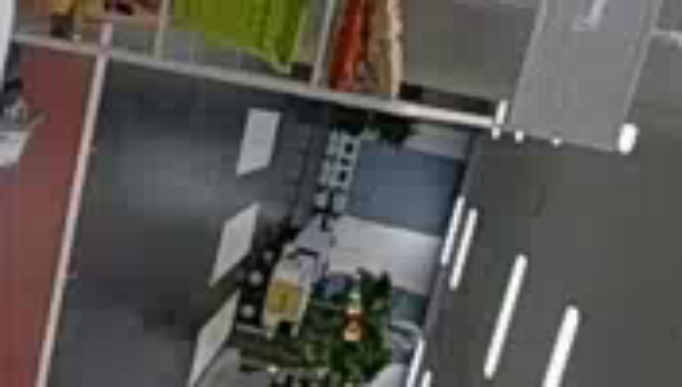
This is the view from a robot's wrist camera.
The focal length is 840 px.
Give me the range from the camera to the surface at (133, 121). 3.65 metres
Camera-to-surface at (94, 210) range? 3.38 metres
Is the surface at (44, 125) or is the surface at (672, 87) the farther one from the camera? the surface at (44, 125)
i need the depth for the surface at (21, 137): 2.08 metres
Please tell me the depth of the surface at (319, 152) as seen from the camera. 12.13 metres
